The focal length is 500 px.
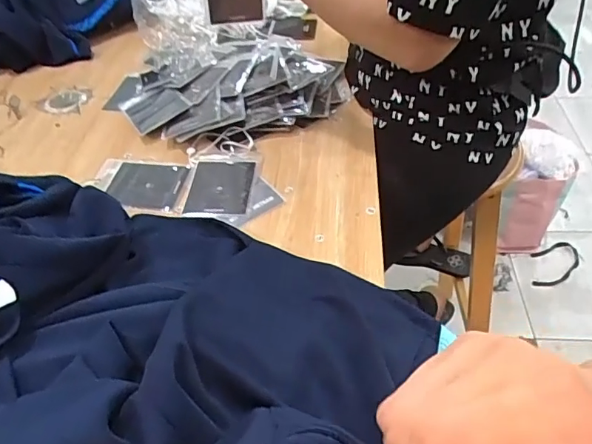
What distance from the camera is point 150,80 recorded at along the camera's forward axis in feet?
2.700

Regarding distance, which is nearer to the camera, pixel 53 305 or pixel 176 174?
pixel 53 305

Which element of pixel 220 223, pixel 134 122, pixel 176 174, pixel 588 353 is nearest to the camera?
pixel 220 223

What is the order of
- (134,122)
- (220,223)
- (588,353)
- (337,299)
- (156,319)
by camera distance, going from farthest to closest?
(588,353), (134,122), (220,223), (337,299), (156,319)

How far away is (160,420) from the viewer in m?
0.297

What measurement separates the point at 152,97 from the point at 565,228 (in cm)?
135.2

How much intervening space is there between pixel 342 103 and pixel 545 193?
2.901 feet

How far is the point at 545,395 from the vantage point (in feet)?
0.476

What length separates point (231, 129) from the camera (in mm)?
701

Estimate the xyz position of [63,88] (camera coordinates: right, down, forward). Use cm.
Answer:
(-39.3, -22.5, 83.6)

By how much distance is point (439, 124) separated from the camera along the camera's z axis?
661 millimetres

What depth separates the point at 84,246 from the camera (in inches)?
17.27

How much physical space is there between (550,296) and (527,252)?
0.511 feet

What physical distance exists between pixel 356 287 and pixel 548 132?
1168 mm

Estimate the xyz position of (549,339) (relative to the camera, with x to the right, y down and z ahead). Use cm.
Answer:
(67.9, 31.4, 132.8)

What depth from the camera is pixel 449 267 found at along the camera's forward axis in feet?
3.879

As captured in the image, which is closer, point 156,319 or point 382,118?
point 156,319

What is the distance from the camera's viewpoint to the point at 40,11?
0.923 metres

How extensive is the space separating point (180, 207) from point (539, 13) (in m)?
0.492

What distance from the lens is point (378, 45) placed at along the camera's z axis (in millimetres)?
544

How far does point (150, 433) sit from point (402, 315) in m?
0.275

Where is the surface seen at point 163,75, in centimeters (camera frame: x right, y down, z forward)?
(-21.7, -24.0, 81.5)

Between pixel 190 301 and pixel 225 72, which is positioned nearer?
pixel 190 301
